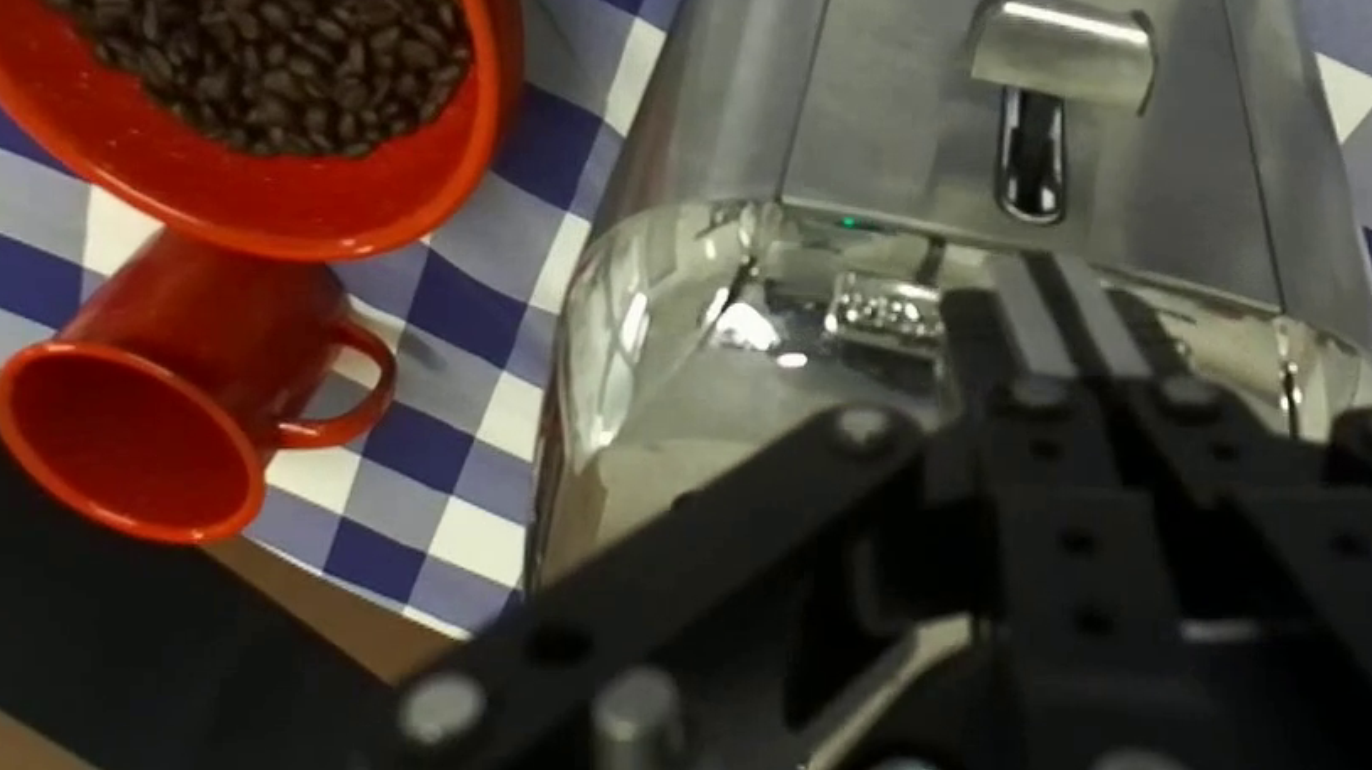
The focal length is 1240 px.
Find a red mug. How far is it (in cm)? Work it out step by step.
Pixel: (233, 337)
Opposite edges: (104, 283), (263, 472)
Size in the image = sqrt((263 - 104)**2 + (472 - 283)**2) = 247 px
True size ~ 8.1 cm
Distance from the camera = focal length * true size / size in the image = 1240 * 8.1 / 247 = 40.7 cm
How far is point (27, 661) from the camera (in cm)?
81.8
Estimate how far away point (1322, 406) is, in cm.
18.5
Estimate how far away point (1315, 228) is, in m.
0.208
